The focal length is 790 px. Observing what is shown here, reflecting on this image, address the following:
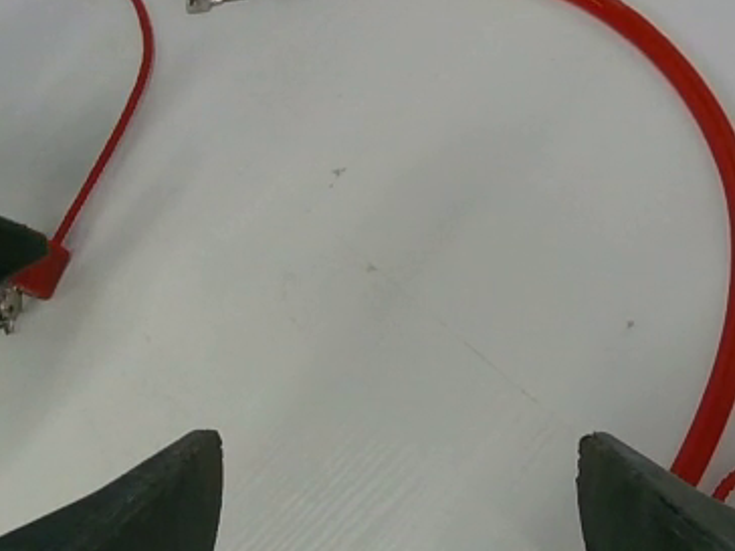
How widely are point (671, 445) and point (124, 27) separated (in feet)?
1.341

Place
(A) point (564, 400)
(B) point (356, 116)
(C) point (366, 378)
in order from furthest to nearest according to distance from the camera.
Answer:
(B) point (356, 116)
(C) point (366, 378)
(A) point (564, 400)

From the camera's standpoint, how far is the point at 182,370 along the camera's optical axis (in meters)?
0.408

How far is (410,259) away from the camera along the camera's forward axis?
0.398m

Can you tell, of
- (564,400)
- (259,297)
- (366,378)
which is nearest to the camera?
(564,400)

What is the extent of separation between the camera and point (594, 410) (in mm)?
343

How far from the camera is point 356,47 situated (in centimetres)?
46.1

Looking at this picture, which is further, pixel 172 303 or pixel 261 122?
pixel 261 122

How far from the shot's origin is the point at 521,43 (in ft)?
1.419

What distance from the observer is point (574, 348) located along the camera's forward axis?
0.357 meters

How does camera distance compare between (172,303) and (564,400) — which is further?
(172,303)

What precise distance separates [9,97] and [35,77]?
0.021 metres

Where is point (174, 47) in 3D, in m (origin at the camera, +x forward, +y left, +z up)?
(0.499, 0.116, 0.137)

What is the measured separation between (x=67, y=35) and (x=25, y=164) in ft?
0.308

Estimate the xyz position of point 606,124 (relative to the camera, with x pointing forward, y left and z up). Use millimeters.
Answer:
(399, -120, 75)

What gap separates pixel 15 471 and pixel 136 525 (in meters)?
0.355

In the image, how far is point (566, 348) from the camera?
14.11 inches

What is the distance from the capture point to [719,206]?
366 mm

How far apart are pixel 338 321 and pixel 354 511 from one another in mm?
94

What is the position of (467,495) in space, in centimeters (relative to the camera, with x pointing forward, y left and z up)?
(34.3, -4.4, -9.8)

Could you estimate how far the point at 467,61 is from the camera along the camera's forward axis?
43.7 cm

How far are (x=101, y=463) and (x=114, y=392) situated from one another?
0.122 feet

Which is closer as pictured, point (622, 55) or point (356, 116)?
point (622, 55)
